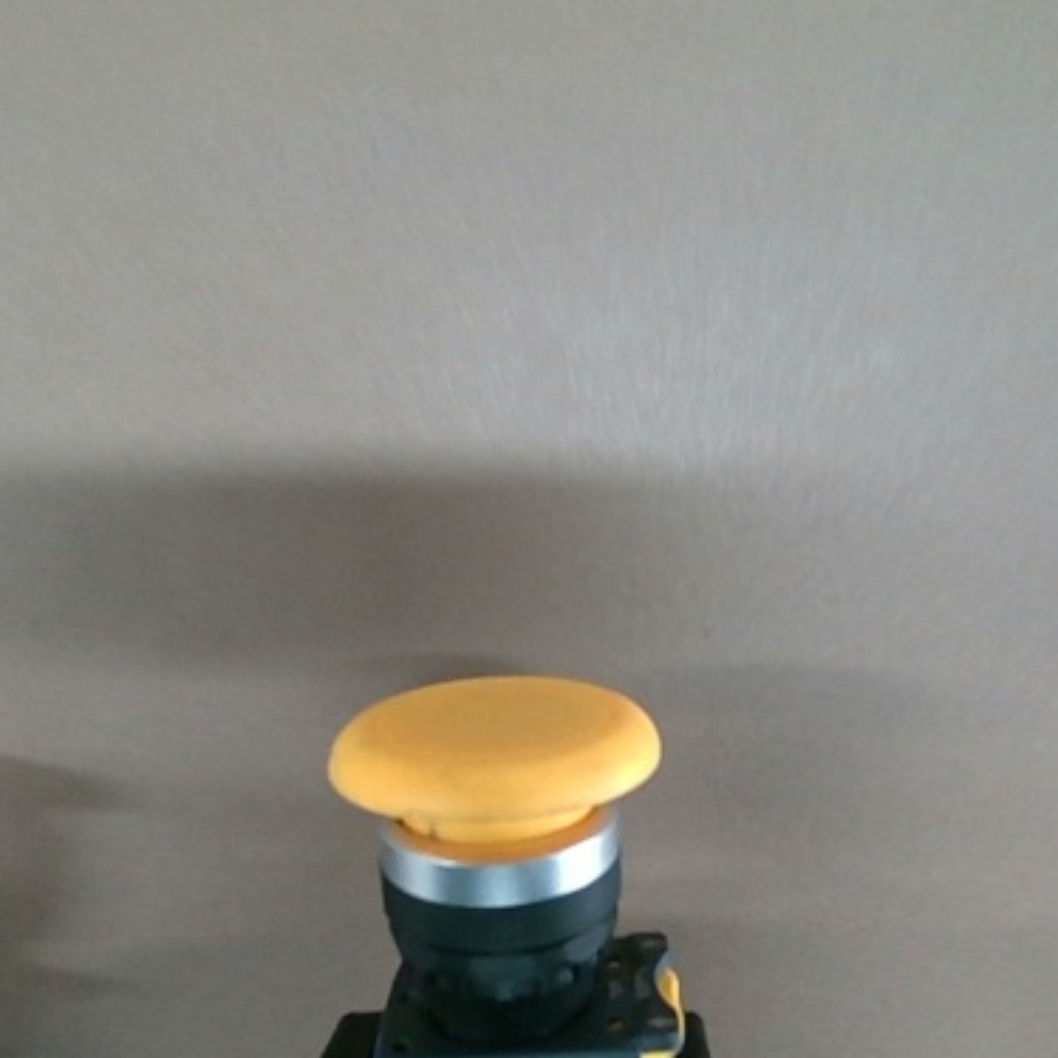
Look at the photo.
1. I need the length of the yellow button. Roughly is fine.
I make the yellow button about 4 centimeters.
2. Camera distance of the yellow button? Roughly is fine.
The depth is 13 centimeters.
